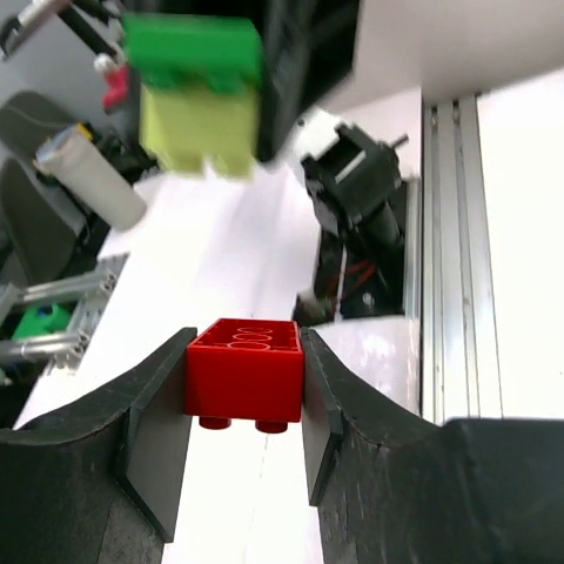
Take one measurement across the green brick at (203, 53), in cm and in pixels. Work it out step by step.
True size ≈ 3.2 cm
Endpoints: (127, 50), (262, 56)
Size in the image = √((262 - 127)² + (56 - 50)²) = 135 px
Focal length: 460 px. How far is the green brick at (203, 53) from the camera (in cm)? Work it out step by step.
Depth = focal length · true size / size in the image = 460 · 3.2 / 135 = 10.9 cm
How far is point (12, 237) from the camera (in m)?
1.68
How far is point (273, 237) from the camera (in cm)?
64.8
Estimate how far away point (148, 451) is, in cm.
8.4
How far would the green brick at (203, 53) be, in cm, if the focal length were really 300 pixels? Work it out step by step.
Depth = focal length · true size / size in the image = 300 · 3.2 / 135 = 7.1 cm
